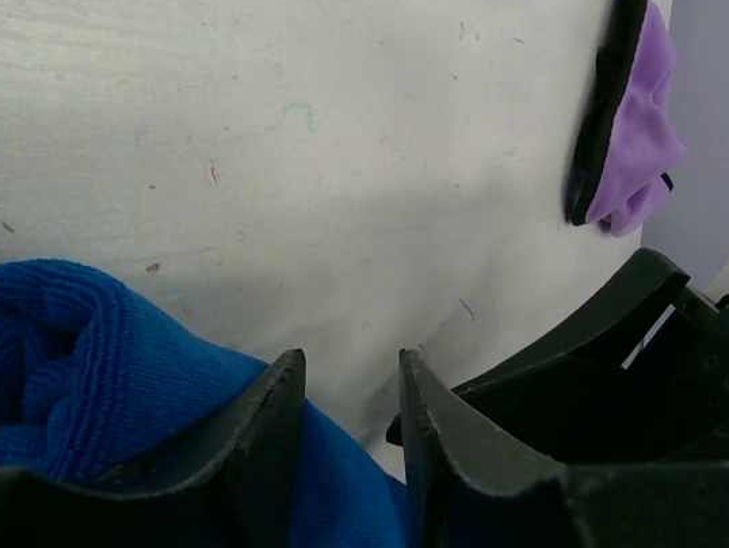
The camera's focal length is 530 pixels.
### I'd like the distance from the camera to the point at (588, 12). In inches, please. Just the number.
13.9

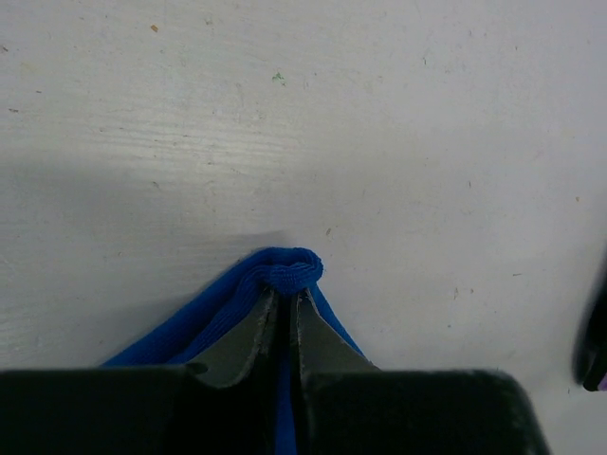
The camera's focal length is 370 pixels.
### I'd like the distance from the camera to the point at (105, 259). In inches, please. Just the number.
5.0

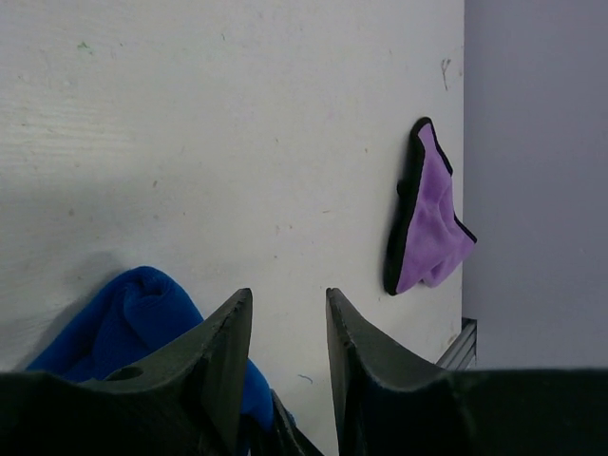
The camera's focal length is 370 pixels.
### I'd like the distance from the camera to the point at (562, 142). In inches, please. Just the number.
22.6

